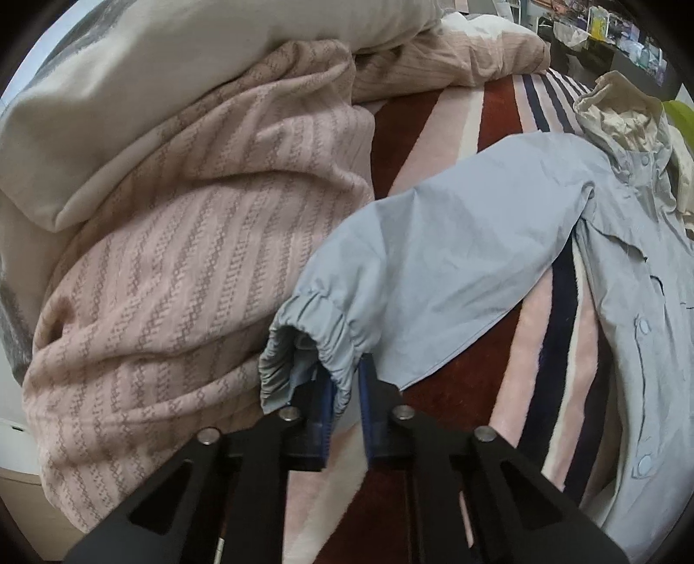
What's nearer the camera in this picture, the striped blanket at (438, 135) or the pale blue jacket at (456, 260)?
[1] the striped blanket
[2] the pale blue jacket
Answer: [2]
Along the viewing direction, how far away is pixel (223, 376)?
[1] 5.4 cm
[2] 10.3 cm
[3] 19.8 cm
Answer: [2]
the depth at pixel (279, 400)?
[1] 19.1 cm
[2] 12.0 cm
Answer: [2]
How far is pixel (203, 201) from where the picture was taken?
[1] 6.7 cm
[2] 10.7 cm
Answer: [2]
